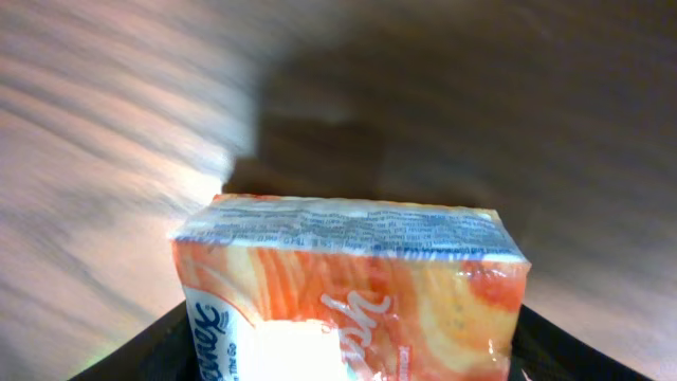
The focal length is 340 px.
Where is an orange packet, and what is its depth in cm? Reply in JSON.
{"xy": [350, 266], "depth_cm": 6.2}
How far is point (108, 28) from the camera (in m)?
0.082
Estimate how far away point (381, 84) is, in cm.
7.9
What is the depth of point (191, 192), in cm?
9.9
